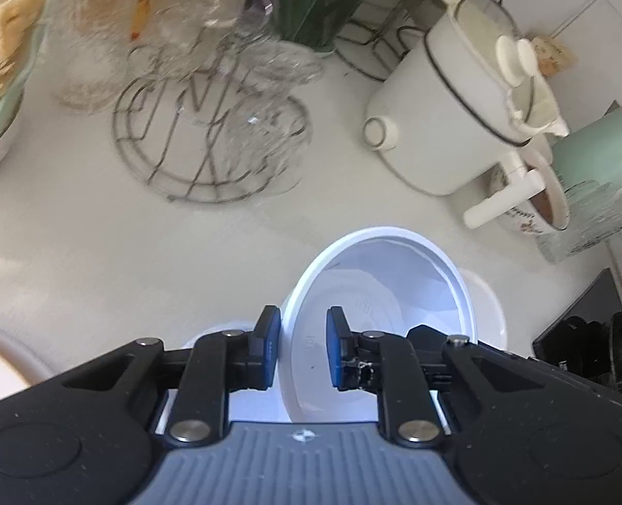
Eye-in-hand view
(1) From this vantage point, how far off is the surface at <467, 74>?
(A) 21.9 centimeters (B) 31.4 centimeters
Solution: B
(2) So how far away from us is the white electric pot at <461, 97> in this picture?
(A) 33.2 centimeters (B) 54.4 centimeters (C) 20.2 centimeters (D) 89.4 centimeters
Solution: A
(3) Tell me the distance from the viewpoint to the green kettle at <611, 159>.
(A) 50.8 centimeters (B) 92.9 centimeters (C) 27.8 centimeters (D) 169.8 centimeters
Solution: A
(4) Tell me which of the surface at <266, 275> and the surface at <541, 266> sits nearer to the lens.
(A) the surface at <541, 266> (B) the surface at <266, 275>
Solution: B
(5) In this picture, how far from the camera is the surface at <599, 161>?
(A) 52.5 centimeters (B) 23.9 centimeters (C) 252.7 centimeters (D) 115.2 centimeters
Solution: A
